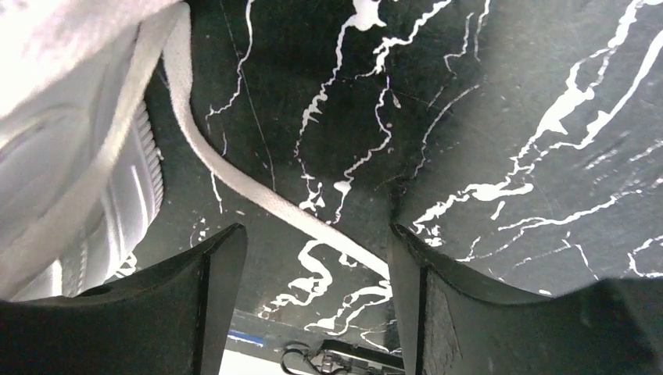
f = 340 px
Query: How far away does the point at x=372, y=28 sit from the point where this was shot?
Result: About 9.2 cm from the camera.
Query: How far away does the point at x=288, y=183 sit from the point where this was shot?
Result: About 14.6 cm from the camera.
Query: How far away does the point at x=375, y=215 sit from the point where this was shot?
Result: About 15.2 cm from the camera.
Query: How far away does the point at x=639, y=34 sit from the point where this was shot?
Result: About 8.3 cm from the camera.
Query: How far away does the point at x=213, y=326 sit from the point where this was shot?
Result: About 10.4 cm from the camera.
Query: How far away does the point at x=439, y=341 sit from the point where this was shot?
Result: About 7.9 cm from the camera.
